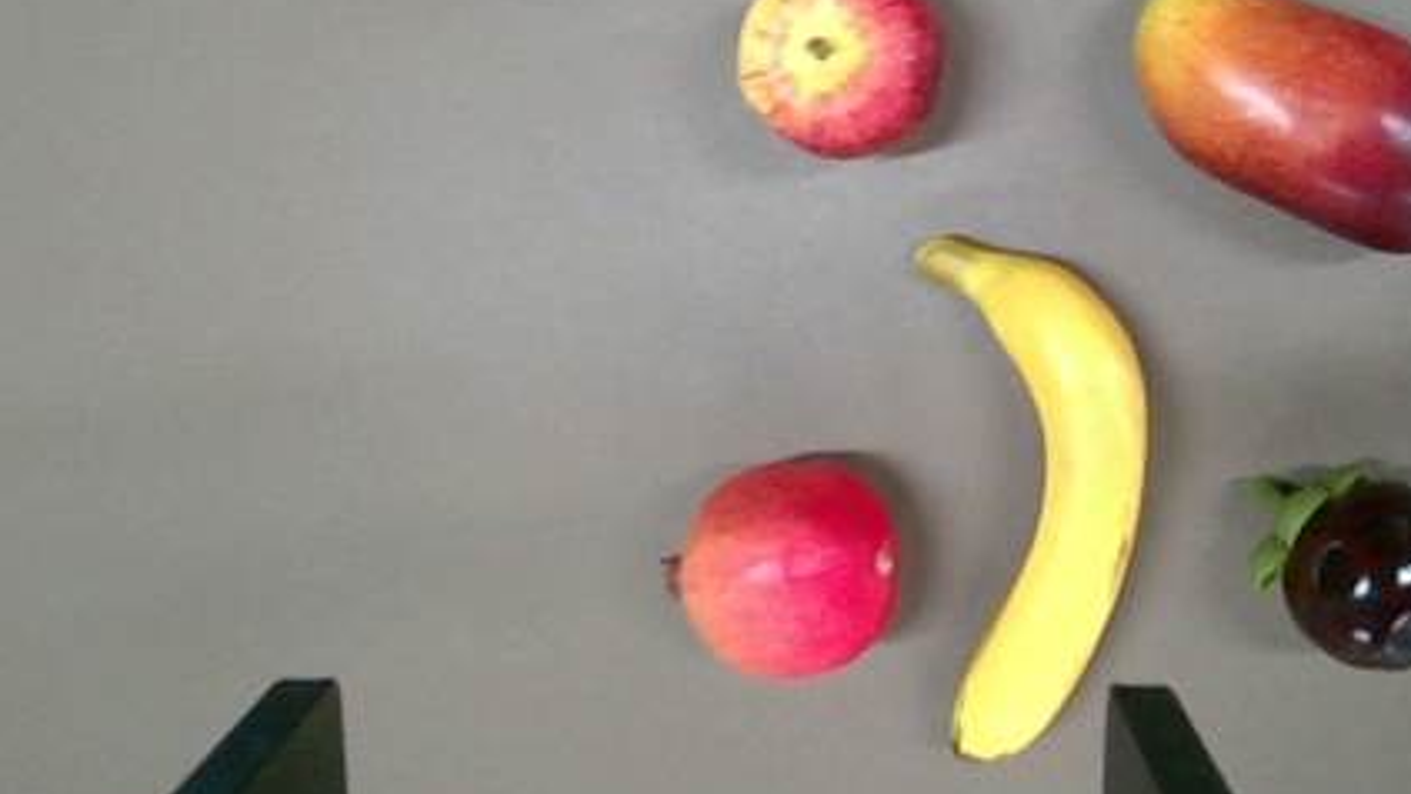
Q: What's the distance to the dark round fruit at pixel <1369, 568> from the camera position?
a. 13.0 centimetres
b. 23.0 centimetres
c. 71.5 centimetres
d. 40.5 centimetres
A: d
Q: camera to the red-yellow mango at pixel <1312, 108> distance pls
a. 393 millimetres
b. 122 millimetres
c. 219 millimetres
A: a
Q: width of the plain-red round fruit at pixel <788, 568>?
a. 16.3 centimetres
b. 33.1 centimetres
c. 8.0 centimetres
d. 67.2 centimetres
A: c
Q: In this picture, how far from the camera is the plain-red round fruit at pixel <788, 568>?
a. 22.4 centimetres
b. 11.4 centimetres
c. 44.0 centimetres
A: c
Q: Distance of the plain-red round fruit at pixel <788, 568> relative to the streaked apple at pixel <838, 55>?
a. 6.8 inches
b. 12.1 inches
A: a
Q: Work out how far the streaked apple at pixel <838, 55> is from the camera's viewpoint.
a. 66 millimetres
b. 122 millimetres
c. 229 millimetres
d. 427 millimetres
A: d
